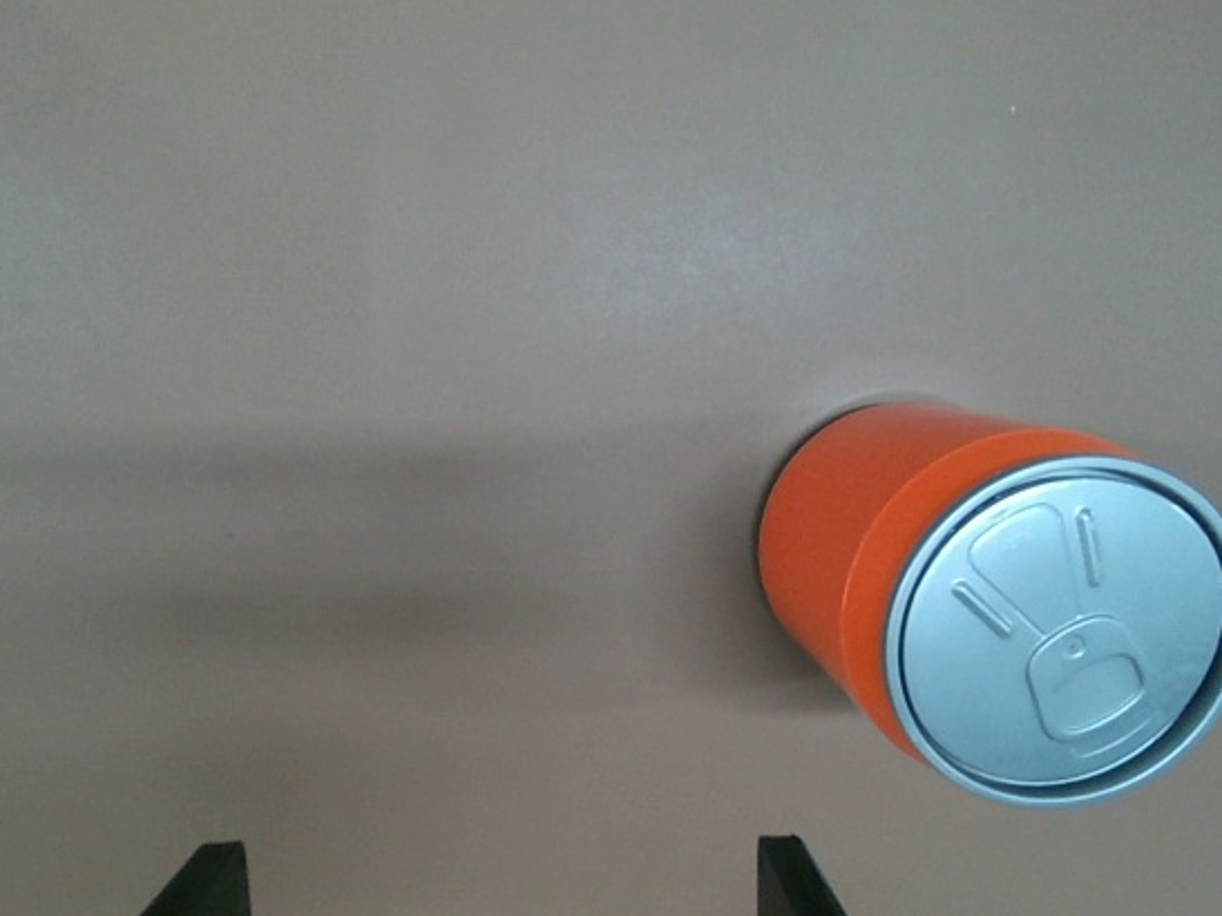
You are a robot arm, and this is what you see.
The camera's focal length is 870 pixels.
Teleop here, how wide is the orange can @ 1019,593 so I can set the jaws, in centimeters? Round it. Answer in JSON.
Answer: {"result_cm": 17}
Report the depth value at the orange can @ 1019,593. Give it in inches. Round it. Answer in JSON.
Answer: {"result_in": 15}
